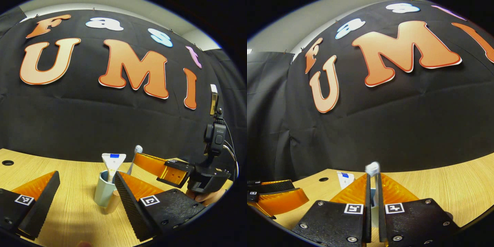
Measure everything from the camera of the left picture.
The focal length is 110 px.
Query: What's the depth to the wooden desktop located at 3,181? Report lengths in millimeters.
Result: Maybe 142 mm.
Query: What's the as-the-crow-flies distance from the surface at 169,134 to the surface at 20,86? Report lengths in millimeters.
Result: Roughly 870 mm in a straight line.
Query: Are the camera and the surface at 126,86 less than 630 mm apart? Return a boolean.
Result: True
Query: Is the surface at 19,198 nearer to the camera than the surface at 20,86, or the other way round?
Result: The nearer one is the surface at 19,198.
